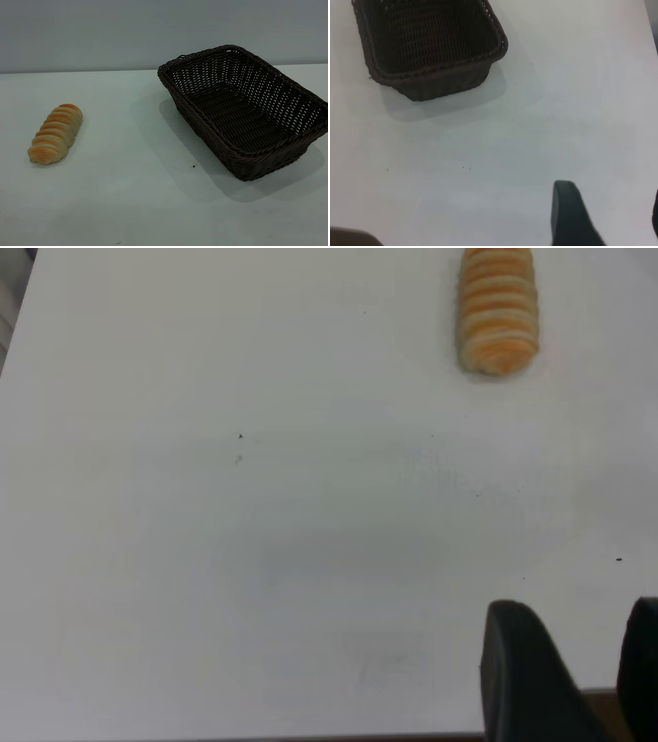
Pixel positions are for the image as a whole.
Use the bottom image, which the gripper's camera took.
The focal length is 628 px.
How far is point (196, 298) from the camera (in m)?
0.582
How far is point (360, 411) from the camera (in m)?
0.518
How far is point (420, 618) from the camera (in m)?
0.438
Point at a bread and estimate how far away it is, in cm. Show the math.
Pixel: (497, 311)
Edges: (456, 312), (538, 312)
Size in the image = 538 - 456 = 82 px
True size: about 6.5 cm
Distance = focal length * true size / size in the image = 628 * 6.5 / 82 = 49.8 cm
